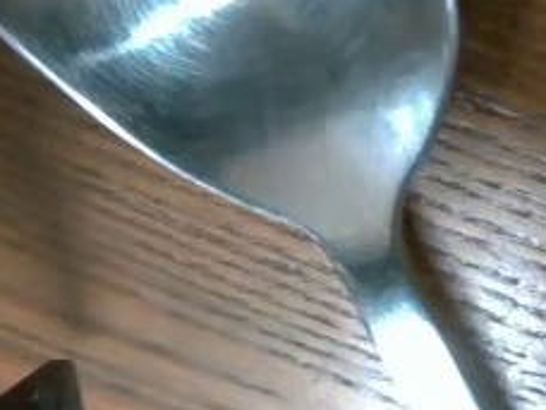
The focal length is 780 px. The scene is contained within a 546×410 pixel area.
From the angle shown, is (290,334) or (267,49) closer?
(267,49)

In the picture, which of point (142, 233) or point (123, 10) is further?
point (142, 233)

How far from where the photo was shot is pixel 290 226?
3.47 inches

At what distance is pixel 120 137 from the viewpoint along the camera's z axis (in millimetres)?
91

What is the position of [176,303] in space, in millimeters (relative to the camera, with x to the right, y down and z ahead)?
(-12, 12, 102)

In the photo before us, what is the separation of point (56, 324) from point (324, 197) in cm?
4.6

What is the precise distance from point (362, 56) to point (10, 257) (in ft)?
0.186

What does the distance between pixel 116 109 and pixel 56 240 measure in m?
0.026

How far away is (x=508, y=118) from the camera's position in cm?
7.9

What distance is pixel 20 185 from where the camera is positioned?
0.098 metres

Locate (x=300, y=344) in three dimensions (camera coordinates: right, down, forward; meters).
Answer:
(0.004, 0.017, 0.101)

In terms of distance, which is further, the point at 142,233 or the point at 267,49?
the point at 142,233

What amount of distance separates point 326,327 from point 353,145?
0.029 meters

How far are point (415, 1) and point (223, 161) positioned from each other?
27 mm

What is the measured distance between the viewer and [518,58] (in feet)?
0.249

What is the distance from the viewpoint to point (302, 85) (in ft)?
0.249

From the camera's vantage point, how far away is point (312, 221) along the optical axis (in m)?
0.086

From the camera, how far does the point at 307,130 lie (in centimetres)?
7.9

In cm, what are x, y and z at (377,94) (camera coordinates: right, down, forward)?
(1.0, -1.1, 7.5)

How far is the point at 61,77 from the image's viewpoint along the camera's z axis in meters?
0.081
